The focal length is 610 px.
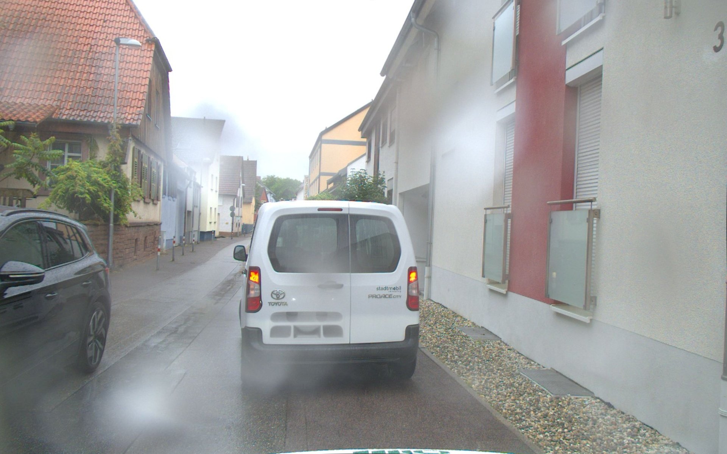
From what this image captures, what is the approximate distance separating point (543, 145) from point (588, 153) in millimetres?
946

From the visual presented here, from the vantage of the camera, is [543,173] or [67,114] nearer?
[543,173]

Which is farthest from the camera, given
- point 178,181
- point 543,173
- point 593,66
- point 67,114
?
point 178,181

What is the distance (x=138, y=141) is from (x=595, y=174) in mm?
17627

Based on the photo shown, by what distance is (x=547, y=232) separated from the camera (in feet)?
24.1

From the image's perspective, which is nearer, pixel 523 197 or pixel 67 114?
pixel 523 197

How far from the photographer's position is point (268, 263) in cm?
566

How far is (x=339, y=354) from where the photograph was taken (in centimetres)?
562

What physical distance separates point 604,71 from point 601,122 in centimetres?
54

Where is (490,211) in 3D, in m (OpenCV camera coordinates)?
(1.91, -0.18, 9.67)

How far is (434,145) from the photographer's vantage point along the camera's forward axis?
45.5ft

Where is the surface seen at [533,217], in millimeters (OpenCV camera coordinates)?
(2097, -74, 7815)

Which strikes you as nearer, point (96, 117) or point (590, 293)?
point (590, 293)

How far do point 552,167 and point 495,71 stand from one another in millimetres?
2788

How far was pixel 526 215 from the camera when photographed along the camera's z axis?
805cm

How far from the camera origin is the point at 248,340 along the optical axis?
551 cm

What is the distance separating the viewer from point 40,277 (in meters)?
4.85

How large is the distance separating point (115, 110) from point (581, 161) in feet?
53.1

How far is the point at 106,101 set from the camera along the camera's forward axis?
1925cm

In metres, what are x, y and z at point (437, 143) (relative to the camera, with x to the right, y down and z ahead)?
(1.55, -1.72, 13.87)

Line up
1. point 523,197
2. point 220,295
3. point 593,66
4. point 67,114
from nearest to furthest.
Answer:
point 220,295, point 593,66, point 523,197, point 67,114

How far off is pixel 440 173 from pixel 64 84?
12941mm

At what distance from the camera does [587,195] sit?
6.68 metres
